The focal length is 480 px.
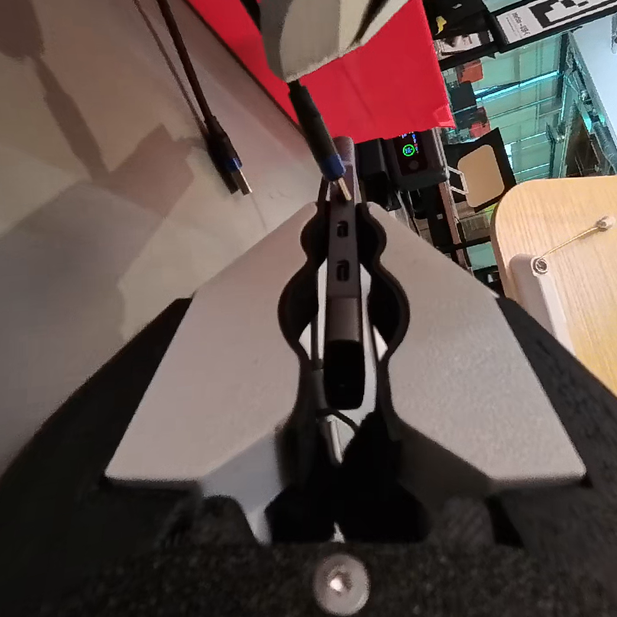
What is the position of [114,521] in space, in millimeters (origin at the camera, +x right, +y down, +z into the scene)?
(-23, 25, 65)

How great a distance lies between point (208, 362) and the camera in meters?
0.084

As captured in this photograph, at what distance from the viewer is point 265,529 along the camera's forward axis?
18.3cm

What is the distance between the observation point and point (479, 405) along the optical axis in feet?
0.241

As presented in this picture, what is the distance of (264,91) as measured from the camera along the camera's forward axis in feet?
0.924

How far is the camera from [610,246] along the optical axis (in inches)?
13.52

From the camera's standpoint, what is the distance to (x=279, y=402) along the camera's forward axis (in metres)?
0.077

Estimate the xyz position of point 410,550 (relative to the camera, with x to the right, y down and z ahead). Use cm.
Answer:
(1.2, 2.6, 5.5)

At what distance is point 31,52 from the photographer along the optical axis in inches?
5.10

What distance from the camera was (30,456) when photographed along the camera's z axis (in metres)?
0.073

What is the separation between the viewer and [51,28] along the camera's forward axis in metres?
0.137
